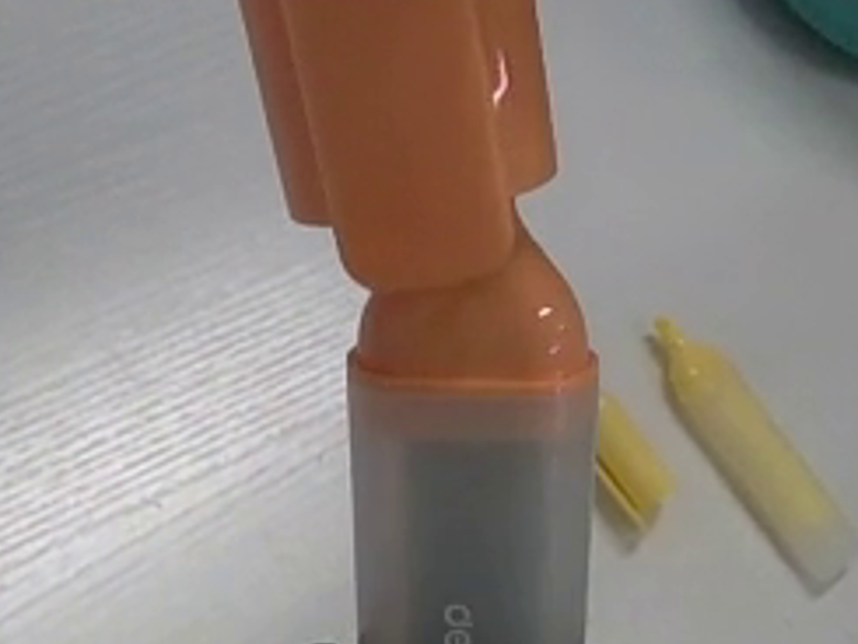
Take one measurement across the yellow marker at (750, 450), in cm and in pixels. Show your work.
True span: about 10.4 cm
Edge pixels: (656, 323), (842, 573)
Apparent span = sqrt((842 - 656)^2 + (573 - 323)^2) = 312 px
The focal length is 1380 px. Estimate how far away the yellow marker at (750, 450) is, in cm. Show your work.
Depth = focal length * true span / apparent span = 1380 * 10.4 / 312 = 46.0 cm
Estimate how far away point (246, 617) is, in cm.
37.5
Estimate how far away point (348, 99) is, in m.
0.106
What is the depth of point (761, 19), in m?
0.538
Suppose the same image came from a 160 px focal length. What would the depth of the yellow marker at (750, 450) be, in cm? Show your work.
Depth = focal length * true span / apparent span = 160 * 10.4 / 312 = 5.3 cm
